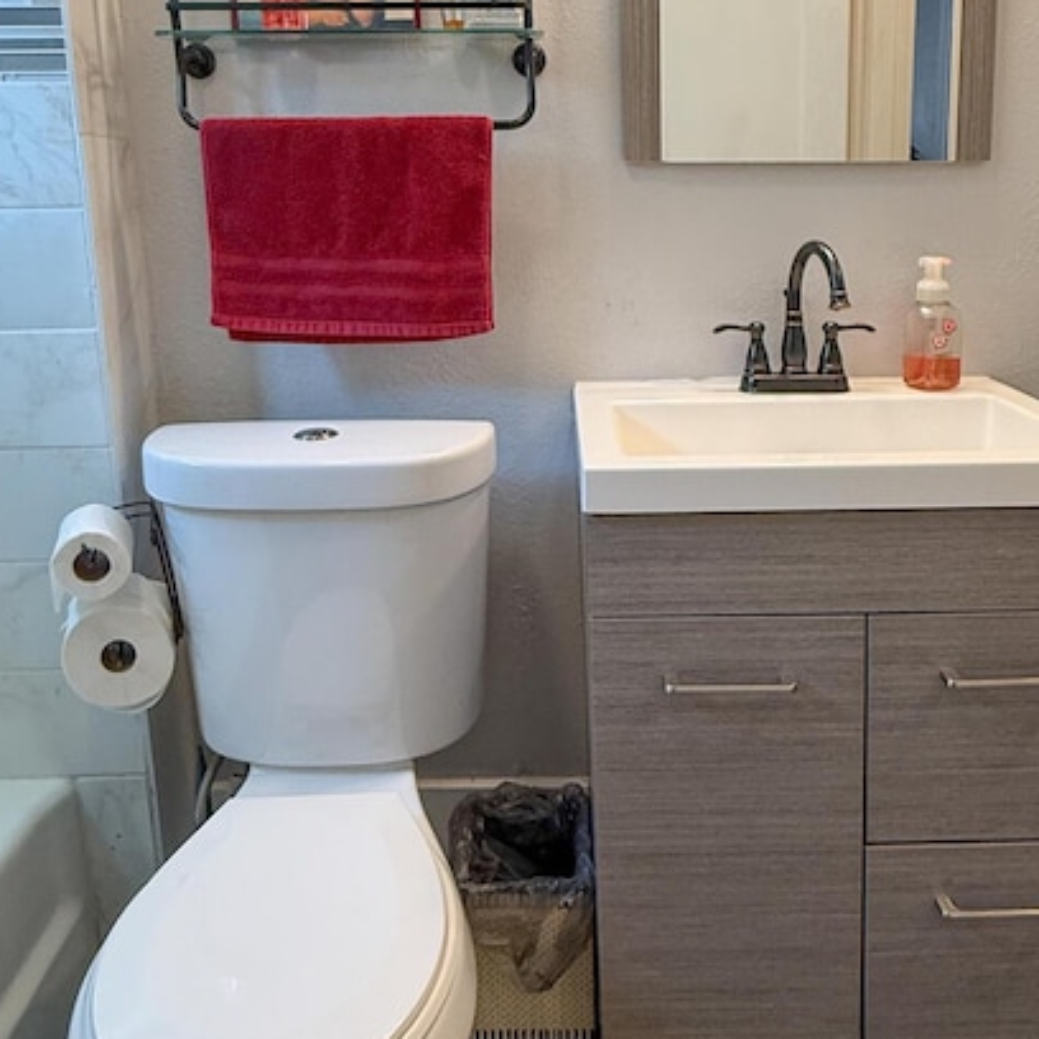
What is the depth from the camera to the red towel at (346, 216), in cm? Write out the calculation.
Edge pixels: (206, 229), (493, 229)
Real size across the line of sight ≈ 37.0 cm
Size in the image = 493 − 206 = 287 px
Focal length ≈ 1200 px
Depth = focal length × real size / size in the image = 1200 × 37.0 / 287 = 154.7 cm
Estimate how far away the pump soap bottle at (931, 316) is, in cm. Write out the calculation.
Edge pixels: (932, 256), (931, 392)
Real size across the line of sight ≈ 19.5 cm
Size in the image = √((932 − 931)² + (392 − 256)²) = 136 px
Depth = focal length × real size / size in the image = 1200 × 19.5 / 136 = 172.1 cm
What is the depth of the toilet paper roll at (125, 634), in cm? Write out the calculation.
Edge pixels: (131, 575), (131, 712)
Real size across the line of sight ≈ 16.7 cm
Size in the image = 712 − 575 = 137 px
Depth = focal length × real size / size in the image = 1200 × 16.7 / 137 = 146.3 cm
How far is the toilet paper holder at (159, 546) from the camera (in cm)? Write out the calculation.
Edge pixels: (126, 500), (183, 635)
Real size across the line of sight ≈ 19.1 cm
Size in the image = √((183 − 126)² + (635 − 500)²) = 147 px
Depth = focal length × real size / size in the image = 1200 × 19.1 / 147 = 155.9 cm
